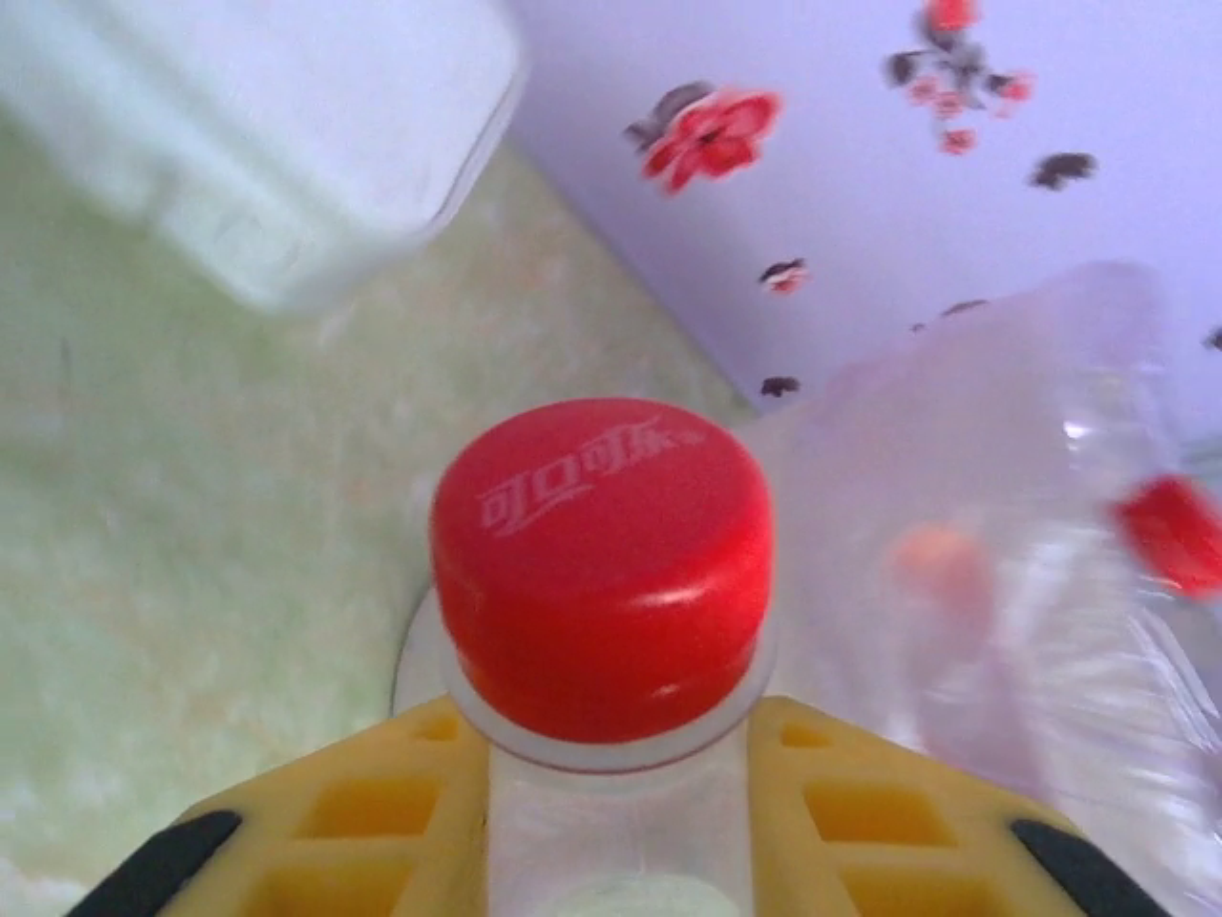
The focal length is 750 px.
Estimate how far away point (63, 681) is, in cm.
25.6
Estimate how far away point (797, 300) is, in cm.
71.0
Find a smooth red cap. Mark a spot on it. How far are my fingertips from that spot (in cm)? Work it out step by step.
Where the fingertips would meet: pixel (619, 692), depth ≈ 9.5 cm
Smooth red cap: pixel (602, 562), depth ≈ 6.1 cm
Ahead = object depth - fingertip depth = 6.1 - 9.5 = -3.4 cm
Right of the fingertips ≈ -0.2 cm
Down from the fingertips ≈ -2.1 cm
Total distance = √(ahead² + right² + down²) = √((-3.4)² + (-0.2)² + (-2.1)²) = 4.0 cm
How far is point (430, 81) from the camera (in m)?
0.364
